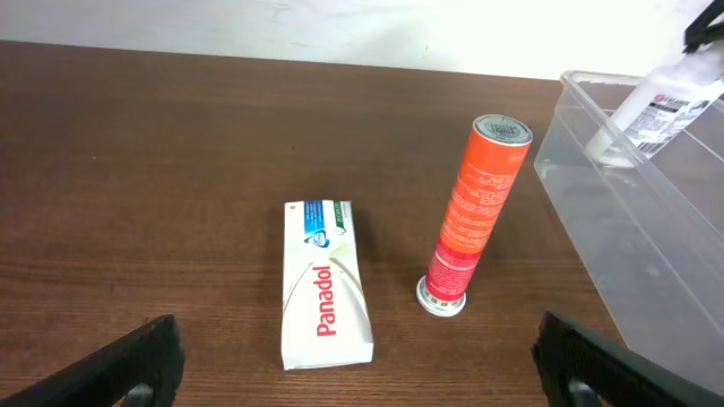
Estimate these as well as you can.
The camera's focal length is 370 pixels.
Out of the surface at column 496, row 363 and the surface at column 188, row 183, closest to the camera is the surface at column 496, row 363.
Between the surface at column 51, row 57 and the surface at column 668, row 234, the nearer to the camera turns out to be the surface at column 668, row 234.
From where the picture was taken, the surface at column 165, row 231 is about 29 centimeters away.
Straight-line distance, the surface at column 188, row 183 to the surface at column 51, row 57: 37 centimeters.
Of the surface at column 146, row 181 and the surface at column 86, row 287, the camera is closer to the surface at column 86, row 287.
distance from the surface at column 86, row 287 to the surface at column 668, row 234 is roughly 37 centimeters
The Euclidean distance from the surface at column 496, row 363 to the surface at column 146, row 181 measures 32 centimeters.
